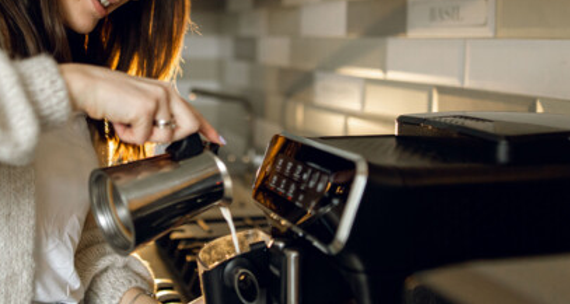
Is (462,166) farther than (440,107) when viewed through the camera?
No

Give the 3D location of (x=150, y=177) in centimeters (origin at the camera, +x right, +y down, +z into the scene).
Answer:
(-13, 3, 70)

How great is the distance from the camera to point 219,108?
287 centimetres

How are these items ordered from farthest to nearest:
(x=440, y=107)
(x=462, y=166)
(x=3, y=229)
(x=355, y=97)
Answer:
1. (x=355, y=97)
2. (x=440, y=107)
3. (x=3, y=229)
4. (x=462, y=166)

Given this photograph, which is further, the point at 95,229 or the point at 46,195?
the point at 95,229

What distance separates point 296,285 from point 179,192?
15cm

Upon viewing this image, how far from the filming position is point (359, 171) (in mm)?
600

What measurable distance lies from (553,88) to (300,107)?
43.1 inches

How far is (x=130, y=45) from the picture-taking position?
4.10 feet

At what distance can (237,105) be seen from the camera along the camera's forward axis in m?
2.68

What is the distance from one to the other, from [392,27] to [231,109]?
1.28 meters

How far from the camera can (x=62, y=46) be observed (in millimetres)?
995

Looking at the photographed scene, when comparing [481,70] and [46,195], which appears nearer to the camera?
[46,195]

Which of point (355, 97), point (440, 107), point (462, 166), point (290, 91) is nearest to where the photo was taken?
point (462, 166)

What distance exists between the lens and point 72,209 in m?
0.99

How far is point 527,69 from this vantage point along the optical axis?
1.14 metres

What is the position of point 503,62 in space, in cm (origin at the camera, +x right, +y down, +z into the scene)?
(35, -15, 119)

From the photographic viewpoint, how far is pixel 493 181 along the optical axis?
0.63 metres

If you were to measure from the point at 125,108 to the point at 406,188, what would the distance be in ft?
0.98

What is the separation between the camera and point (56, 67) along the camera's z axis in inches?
26.7

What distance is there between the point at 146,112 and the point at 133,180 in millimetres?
76

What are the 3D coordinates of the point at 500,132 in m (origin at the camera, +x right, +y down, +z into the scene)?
(0.19, -0.02, 0.66)

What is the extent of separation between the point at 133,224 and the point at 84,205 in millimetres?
361
